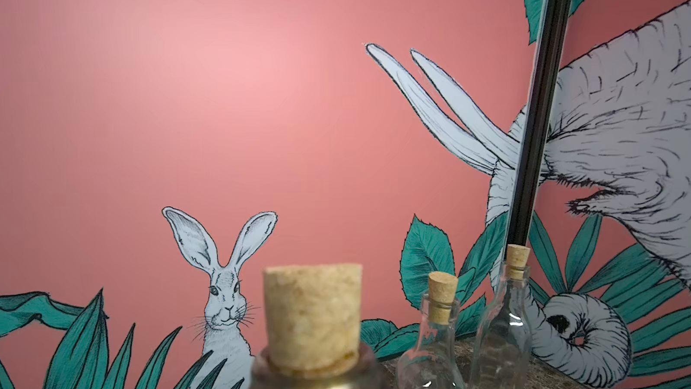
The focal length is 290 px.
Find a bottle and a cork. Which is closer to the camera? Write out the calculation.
Bottle: at (502, 337), depth ≈ 33.3 cm
Cork: at (442, 282), depth ≈ 22.9 cm
Compare the depths: 22.9 < 33.3
Answer: cork
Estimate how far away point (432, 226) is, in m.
0.620
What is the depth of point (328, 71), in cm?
47.4
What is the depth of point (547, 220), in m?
0.655
